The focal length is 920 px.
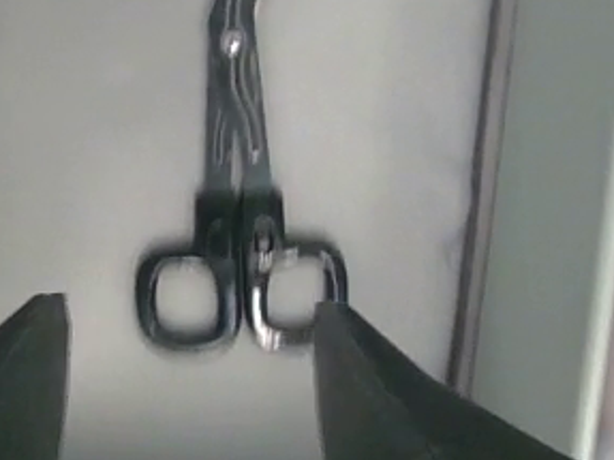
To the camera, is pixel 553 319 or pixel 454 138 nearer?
pixel 553 319

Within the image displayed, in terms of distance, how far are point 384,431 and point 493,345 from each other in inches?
7.38

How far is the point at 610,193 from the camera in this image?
21.4 cm

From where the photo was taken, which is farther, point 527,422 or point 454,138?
point 454,138

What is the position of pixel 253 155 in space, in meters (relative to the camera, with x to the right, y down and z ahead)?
(-0.016, -0.022, 0.268)

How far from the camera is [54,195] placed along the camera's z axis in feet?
0.858

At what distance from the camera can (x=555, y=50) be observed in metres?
0.247

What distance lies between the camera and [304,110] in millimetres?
274

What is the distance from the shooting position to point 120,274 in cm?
26.9

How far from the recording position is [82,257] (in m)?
0.266

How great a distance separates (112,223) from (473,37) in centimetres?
12.0

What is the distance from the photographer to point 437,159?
0.280 m

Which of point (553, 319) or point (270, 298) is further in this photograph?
point (270, 298)

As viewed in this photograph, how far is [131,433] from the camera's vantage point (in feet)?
0.915

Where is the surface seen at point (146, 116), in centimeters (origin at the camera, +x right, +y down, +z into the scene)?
(-4.7, -3.3, 26.4)

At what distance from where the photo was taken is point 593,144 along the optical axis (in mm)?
223

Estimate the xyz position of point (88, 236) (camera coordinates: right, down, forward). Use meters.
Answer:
(-0.065, 0.002, 0.265)

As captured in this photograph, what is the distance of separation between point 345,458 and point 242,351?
17.4cm

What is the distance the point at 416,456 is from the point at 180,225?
0.626 feet

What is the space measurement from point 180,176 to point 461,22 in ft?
0.309

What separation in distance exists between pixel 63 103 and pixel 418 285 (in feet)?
0.388
